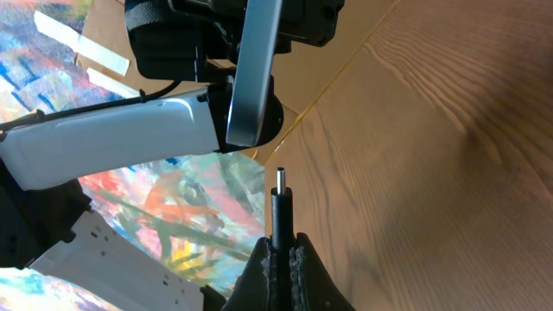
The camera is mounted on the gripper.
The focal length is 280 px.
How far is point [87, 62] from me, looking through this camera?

Roughly 74.0 cm.

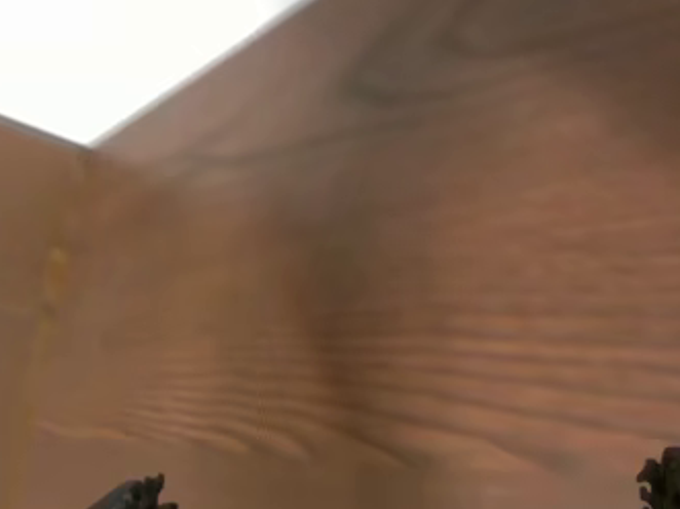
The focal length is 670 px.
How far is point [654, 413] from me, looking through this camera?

Roughly 25.1 cm.

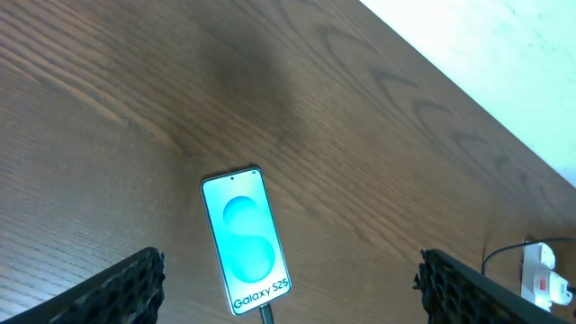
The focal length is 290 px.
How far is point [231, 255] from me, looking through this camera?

Roughly 30.7 cm.

